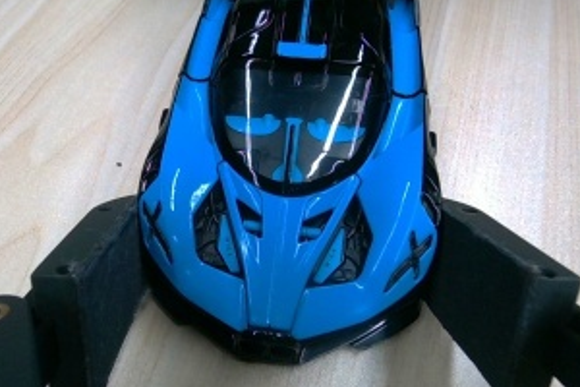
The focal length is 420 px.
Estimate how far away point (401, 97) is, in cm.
8.9
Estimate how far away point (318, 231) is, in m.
0.08
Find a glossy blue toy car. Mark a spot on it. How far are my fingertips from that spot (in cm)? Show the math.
Where the fingertips would meet: pixel (281, 219), depth ≈ 11.2 cm
Glossy blue toy car: pixel (290, 188), depth ≈ 8.2 cm
Ahead = object depth - fingertip depth = 8.2 - 11.2 = -3.0 cm
Right of the fingertips ≈ -0.1 cm
Down from the fingertips ≈ -0.8 cm
Distance = sqrt(ahead^2 + right^2 + down^2) = sqrt((-3.0)^2 + (-0.1)^2 + (-0.8)^2) = 3.1 cm
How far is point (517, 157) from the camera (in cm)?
12.0
